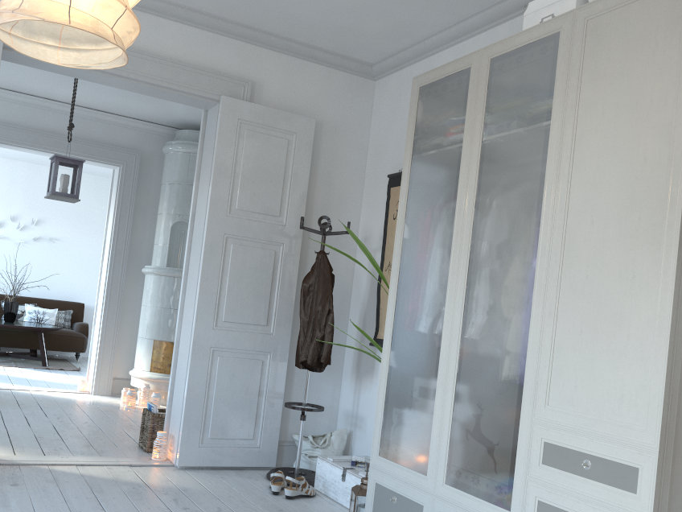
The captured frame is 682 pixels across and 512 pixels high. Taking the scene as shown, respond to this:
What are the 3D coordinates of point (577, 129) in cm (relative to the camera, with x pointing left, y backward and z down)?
(-78, -241, -42)

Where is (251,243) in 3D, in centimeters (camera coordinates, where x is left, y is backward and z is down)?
(58, -458, -8)

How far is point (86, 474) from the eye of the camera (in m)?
3.93

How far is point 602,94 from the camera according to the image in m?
2.34

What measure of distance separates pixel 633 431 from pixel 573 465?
0.25m

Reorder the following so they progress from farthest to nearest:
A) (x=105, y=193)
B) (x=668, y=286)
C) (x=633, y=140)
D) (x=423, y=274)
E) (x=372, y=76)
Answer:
(x=105, y=193) > (x=423, y=274) > (x=372, y=76) > (x=633, y=140) > (x=668, y=286)

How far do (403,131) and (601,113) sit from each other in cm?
248

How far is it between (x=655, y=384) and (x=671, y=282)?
287 mm

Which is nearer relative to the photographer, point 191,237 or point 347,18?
point 347,18

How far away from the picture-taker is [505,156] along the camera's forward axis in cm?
539

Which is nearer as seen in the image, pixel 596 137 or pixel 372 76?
pixel 596 137

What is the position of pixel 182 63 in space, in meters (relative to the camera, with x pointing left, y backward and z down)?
(0.98, -4.43, -1.19)

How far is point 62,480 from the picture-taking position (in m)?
3.76

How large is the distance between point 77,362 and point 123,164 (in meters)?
3.91

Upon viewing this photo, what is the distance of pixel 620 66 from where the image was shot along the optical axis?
7.53ft

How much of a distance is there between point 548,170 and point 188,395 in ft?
8.99

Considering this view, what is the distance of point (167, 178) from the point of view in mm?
7092

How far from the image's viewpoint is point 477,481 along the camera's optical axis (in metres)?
4.65

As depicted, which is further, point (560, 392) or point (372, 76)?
point (372, 76)

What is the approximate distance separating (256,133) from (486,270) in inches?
72.4

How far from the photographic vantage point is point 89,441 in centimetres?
481

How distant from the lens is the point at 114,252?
7.13 meters

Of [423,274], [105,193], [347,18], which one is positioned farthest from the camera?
[105,193]
